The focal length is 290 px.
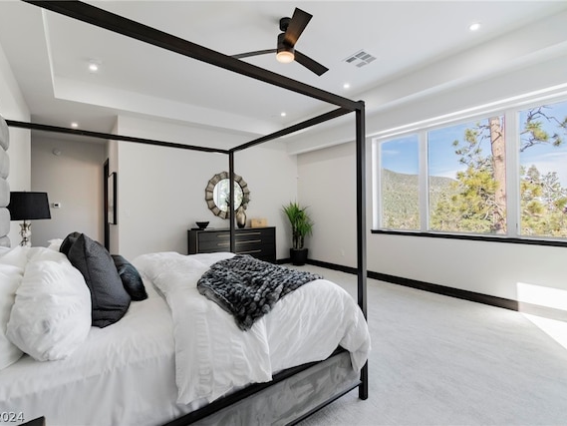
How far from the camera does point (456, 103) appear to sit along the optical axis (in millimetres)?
3776

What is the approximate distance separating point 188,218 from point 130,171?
1229 mm

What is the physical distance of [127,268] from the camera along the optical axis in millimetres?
1820

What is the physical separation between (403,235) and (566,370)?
8.66ft

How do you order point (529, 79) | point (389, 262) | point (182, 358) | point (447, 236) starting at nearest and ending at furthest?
1. point (182, 358)
2. point (529, 79)
3. point (447, 236)
4. point (389, 262)

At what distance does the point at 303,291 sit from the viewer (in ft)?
5.43

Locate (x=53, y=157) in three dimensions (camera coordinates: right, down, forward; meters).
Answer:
(-4.43, -1.07, 5.48)

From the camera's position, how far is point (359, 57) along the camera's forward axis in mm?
3411

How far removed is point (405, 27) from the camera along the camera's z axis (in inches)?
112

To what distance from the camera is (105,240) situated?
612cm

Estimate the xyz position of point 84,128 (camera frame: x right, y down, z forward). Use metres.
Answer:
(-3.52, -1.50, 5.04)

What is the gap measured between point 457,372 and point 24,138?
5.33 m

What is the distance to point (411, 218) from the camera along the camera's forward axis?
4.72 metres

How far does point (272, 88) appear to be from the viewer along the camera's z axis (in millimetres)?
4195

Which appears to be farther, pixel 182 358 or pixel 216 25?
pixel 216 25

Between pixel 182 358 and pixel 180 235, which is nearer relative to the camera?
pixel 182 358

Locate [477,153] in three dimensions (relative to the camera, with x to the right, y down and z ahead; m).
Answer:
(2.64, -0.81, 3.92)

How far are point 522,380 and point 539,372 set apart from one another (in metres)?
0.22

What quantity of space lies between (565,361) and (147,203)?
5247 mm

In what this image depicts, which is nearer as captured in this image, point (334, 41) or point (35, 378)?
point (35, 378)

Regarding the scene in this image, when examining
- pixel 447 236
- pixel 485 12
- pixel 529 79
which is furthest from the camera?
pixel 447 236

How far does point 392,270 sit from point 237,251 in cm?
273

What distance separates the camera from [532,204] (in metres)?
3.43
